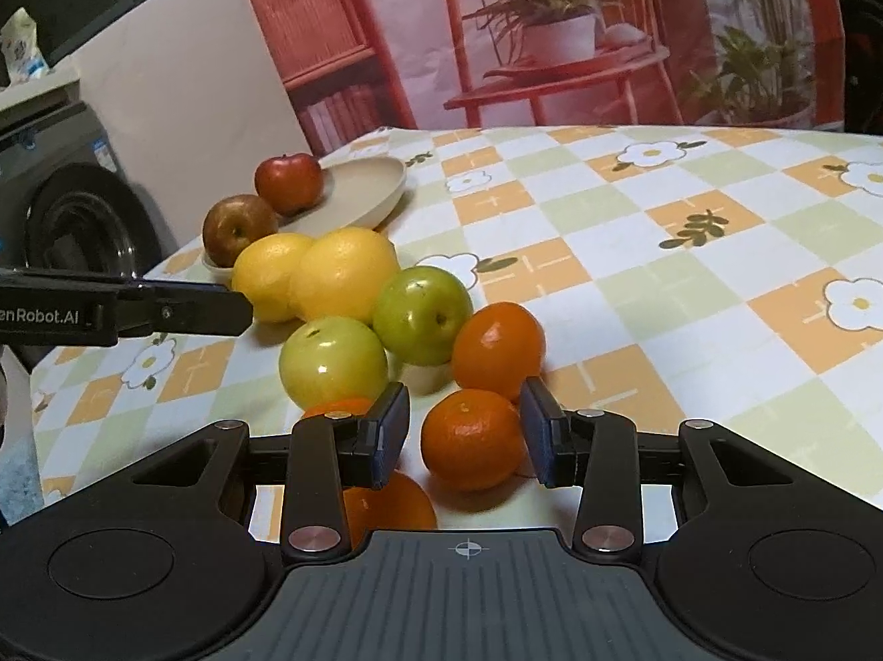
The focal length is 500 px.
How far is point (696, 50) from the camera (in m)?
0.866
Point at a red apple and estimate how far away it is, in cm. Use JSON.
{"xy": [286, 181], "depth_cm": 44.1}
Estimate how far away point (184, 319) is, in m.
0.172
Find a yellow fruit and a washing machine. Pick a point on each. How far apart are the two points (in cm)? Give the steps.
Yellow fruit: at (264, 268), depth ≈ 28.1 cm
Washing machine: at (41, 196), depth ≈ 80.7 cm
Offset across the image ≈ 84.1 cm
Depth offset = 80.7 - 28.1 = 52.6 cm
Total distance = √(offset across the image² + depth offset²) = √(84.1² + 52.6²) = 99.2 cm
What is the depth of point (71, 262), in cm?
107.3
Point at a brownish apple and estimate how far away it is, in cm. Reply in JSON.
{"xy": [238, 220], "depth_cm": 36.8}
